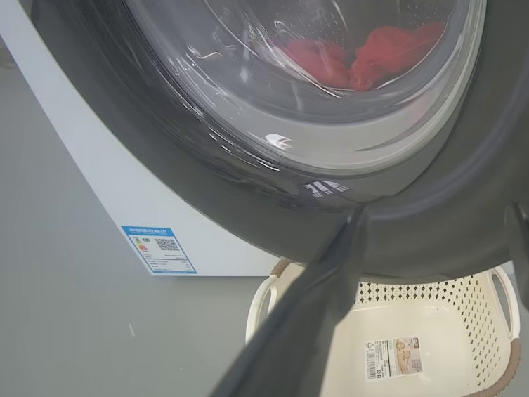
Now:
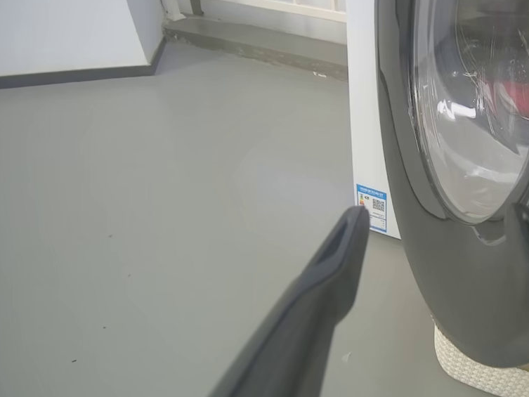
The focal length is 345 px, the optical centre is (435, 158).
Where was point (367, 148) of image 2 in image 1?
[112, 176]
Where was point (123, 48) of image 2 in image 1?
out of view
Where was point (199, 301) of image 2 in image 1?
out of view
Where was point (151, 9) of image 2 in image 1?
out of view
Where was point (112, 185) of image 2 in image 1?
out of view
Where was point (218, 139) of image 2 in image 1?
out of view
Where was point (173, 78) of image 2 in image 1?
out of view
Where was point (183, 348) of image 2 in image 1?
out of view
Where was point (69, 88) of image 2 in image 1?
out of view
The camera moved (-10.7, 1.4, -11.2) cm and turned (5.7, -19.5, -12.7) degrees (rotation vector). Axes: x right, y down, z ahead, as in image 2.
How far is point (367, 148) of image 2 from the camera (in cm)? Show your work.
Match in image 1: (112, 176)
Lens distortion: too large to triangulate
Estimated depth ≈ 60.3 cm
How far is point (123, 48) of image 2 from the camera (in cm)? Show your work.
Match in image 1: out of view, so can't triangulate
Estimated depth ≈ 119.2 cm
